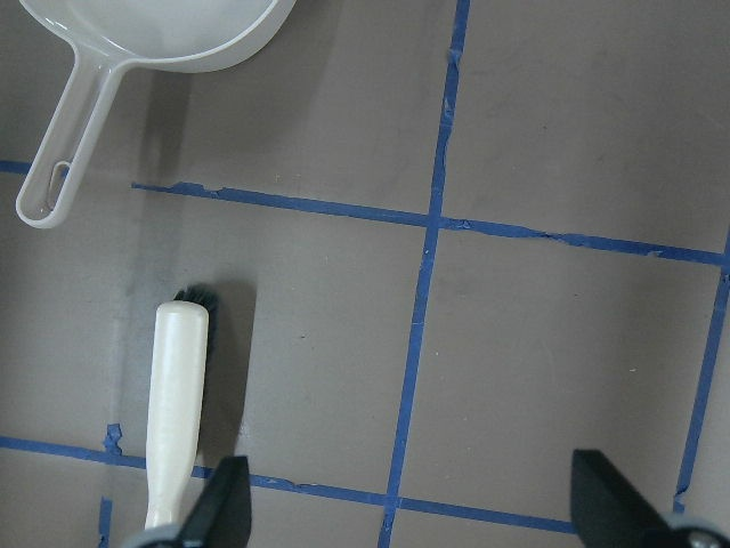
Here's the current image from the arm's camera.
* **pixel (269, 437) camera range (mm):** 452
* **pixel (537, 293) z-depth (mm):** 431
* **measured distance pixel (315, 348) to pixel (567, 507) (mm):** 251
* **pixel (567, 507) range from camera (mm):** 446
